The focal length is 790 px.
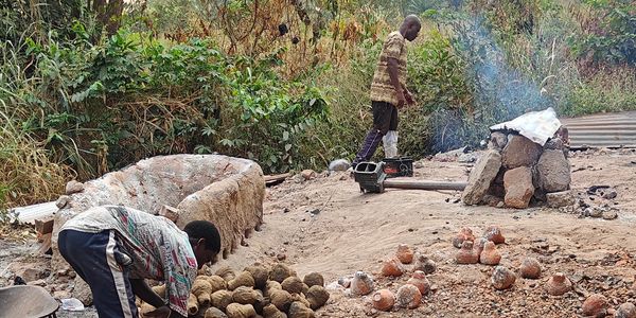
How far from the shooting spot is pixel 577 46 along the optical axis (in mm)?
12891

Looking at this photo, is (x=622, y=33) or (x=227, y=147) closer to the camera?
(x=227, y=147)

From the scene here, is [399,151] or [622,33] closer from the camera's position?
[399,151]

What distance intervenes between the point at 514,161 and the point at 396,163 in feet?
6.94

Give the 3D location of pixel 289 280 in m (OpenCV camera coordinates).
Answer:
(-0.17, 0.73, 4.74)

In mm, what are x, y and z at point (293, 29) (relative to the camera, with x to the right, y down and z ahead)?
(-398, -2072, 12617)

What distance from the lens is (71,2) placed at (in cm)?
1046

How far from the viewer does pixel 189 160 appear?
700 centimetres

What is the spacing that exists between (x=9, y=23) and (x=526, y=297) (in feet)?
25.6

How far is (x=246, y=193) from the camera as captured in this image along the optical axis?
21.3 feet

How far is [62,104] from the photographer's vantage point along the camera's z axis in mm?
9000

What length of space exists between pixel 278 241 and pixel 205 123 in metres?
3.24

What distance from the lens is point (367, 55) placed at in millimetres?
11539

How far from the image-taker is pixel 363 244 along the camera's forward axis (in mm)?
6090

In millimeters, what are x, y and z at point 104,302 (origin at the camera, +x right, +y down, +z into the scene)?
(-966, 650, 3576)

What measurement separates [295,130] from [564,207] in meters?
4.21

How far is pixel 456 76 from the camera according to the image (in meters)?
10.4

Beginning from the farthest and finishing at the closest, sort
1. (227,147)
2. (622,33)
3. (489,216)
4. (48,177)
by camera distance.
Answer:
1. (622,33)
2. (227,147)
3. (48,177)
4. (489,216)

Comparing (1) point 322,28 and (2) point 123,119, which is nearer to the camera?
(2) point 123,119

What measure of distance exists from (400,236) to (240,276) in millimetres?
1661

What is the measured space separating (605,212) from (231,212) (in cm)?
280

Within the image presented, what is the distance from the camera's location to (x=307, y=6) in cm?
1078

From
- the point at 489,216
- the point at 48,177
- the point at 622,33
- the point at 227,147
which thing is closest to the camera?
the point at 489,216
